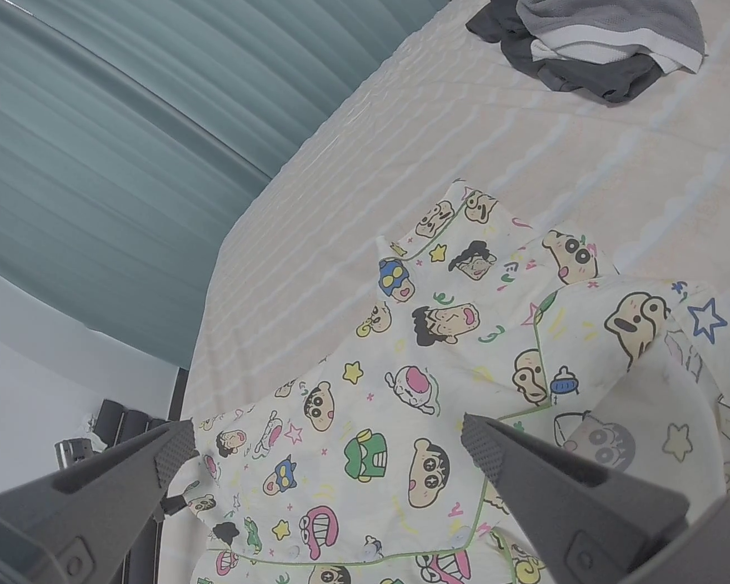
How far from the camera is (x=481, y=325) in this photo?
22.5 cm

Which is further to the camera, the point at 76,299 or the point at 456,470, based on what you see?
the point at 76,299

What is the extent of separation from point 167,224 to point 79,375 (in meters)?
1.212

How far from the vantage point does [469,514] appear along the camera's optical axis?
15.9 centimetres

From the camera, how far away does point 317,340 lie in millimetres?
379

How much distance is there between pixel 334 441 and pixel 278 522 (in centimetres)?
11.1

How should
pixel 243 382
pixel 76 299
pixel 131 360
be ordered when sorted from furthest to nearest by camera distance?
1. pixel 131 360
2. pixel 76 299
3. pixel 243 382

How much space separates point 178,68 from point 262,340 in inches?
49.61

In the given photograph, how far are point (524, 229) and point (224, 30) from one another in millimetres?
1377

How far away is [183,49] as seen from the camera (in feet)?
2.689

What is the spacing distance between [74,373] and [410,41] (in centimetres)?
251.1

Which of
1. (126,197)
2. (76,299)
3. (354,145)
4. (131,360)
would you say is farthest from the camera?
(131,360)

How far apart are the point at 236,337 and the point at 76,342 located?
1855 millimetres

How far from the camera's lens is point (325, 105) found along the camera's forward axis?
116.9cm

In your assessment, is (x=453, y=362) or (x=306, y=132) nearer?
(x=453, y=362)

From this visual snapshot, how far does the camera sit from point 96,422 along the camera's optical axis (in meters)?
1.283

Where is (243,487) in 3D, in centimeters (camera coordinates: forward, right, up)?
(30.0, -14.3, -24.7)

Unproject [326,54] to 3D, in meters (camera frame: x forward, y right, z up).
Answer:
(1.025, -0.132, 1.038)

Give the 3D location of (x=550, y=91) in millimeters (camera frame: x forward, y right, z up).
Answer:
(284, 241, 241)

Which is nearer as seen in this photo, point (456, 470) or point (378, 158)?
point (456, 470)

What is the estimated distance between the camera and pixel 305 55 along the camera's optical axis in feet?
3.298

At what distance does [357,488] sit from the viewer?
229 mm

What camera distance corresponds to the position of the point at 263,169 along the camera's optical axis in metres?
1.278
